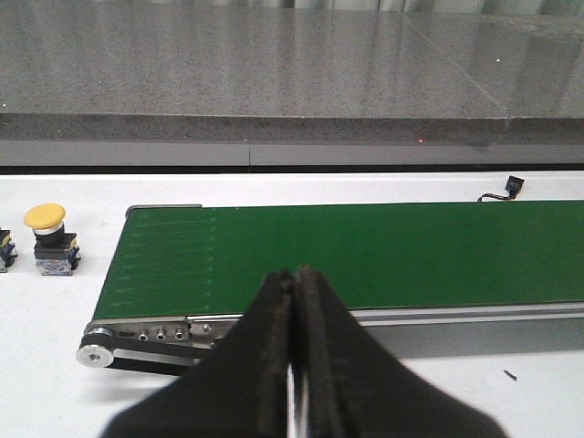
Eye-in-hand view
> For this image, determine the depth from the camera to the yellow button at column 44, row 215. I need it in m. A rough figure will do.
Around 0.46 m
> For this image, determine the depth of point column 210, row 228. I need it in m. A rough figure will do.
Around 0.46 m
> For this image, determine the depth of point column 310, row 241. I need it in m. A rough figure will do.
Around 0.45 m
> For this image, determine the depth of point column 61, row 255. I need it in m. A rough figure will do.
Around 0.48 m
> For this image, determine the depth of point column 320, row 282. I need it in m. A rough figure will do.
Around 0.11 m
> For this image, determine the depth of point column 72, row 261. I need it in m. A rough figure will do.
Around 0.50 m
